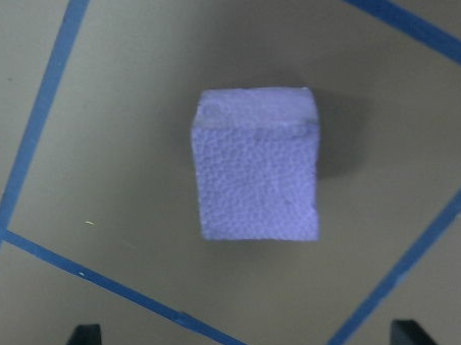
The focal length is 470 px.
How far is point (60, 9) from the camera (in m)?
0.253
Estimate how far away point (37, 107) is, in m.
0.278
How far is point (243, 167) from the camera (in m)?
0.207
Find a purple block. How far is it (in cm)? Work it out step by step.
Pixel: (257, 165)
Endpoints: (194, 164), (316, 164)
Apparent size = 316 - 194 = 122 px
True size: about 5.3 cm
Distance from the camera = focal length * true size / apparent size = 470 * 5.3 / 122 = 20.4 cm
